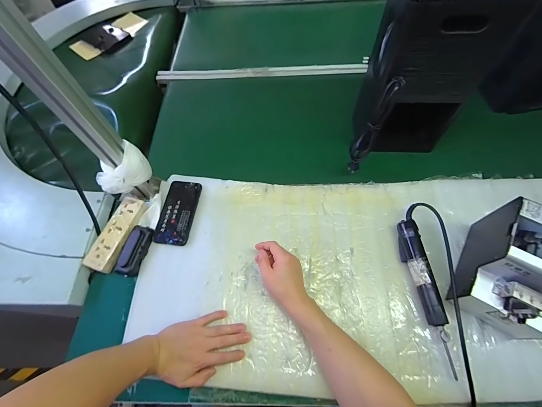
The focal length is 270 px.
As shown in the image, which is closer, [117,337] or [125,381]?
[125,381]

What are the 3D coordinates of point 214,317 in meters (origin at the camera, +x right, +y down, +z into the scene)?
(-0.107, 0.214, 0.503)

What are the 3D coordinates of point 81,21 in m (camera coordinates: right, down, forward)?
(-0.705, -0.676, 0.991)

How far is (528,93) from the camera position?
81.1cm

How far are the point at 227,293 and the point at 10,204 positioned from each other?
0.58 metres

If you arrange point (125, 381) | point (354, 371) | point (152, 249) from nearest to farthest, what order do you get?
point (125, 381) < point (354, 371) < point (152, 249)

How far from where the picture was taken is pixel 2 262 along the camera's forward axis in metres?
0.57

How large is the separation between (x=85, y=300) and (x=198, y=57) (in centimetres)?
90.6

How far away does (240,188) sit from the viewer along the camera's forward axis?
0.64 meters

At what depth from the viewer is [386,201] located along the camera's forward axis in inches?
24.19

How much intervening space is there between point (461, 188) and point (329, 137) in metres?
0.33

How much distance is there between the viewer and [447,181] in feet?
2.04

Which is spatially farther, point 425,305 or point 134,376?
point 425,305

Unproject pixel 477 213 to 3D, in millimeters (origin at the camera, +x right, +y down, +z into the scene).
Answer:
(455, 21, 589)

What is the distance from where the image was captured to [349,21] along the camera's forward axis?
90.1 centimetres

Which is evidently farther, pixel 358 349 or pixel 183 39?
pixel 183 39

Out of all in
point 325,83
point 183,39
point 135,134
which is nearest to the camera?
point 325,83

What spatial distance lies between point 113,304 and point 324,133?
640mm

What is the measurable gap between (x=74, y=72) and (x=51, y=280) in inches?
31.23

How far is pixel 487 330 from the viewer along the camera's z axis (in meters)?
0.49

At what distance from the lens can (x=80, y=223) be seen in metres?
0.60

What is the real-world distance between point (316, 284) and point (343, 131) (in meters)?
0.40

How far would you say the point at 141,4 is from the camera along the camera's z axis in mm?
1072
